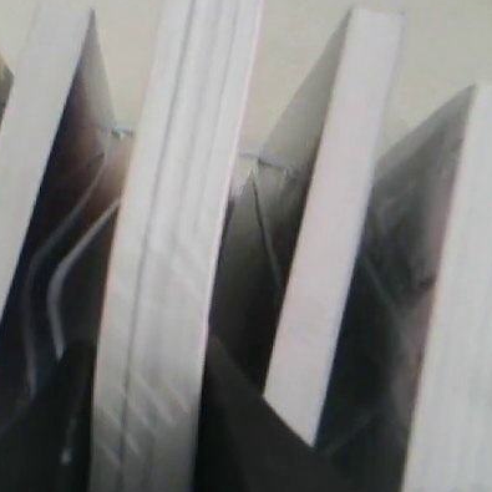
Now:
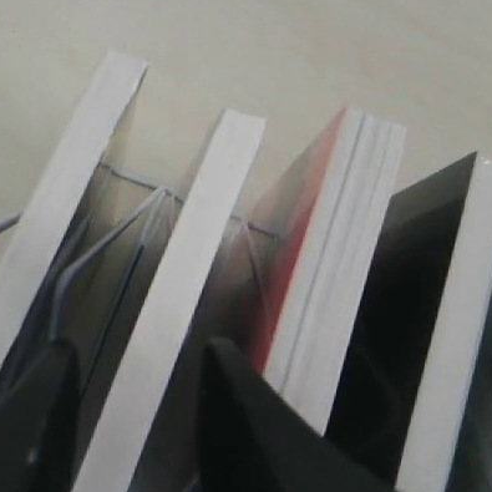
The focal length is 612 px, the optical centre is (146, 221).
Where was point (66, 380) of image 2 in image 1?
on the gripper
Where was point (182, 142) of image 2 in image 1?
[144, 73]
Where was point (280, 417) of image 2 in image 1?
on the gripper
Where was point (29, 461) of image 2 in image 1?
on the gripper
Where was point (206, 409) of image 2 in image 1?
on the gripper
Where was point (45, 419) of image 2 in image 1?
on the gripper
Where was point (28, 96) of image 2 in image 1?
out of view
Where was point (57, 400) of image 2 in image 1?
on the gripper
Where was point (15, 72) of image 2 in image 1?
out of view
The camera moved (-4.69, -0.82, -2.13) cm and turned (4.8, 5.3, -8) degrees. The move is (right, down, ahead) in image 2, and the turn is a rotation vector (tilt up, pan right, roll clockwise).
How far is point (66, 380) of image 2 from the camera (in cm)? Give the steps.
Same point in image 1: it moves with the camera, so can't triangulate
Depth by eye ≈ 9.8 cm
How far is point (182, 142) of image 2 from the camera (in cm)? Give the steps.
Same point in image 1: (144, 73)
Lens distortion: small
With the camera's turn undone = (144, 73) rotated by (-4.8, -5.3, 8) degrees = (105, 123)
Disparity in x = 105 - 182 = -77 px
Pixels from centre = 105 - 146 = -41 px
Depth = (focal length × move right - pixels from centre × move ahead) / disparity = (612 × (-4.69) - (-41) × (-2.13)) / (-77) = (-2870.28 - 87.33) / (-77) = -2957.61 / (-77) = 38.4 cm
